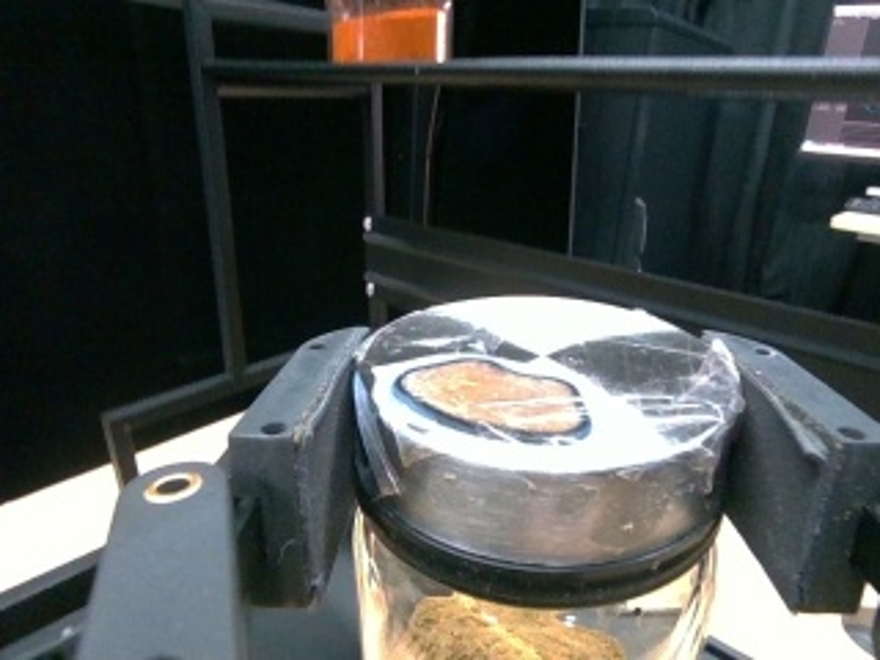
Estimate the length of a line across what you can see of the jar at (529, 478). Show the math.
Real size ≈ 5.0 cm
Edge pixels: (356, 478), (721, 478)
Size in pixels = 721 − 356 = 365 px
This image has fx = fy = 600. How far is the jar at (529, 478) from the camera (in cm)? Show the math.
Distance from the camera = focal length × real size ÷ size in pixels = 600 × 5.0 ÷ 365 = 8.2 cm
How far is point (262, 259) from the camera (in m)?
1.261
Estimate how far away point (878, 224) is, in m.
1.324
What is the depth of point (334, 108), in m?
1.308
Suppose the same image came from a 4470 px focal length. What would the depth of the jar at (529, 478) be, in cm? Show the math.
Distance from the camera = focal length × real size ÷ size in pixels = 4470 × 5.0 ÷ 365 = 61.2 cm
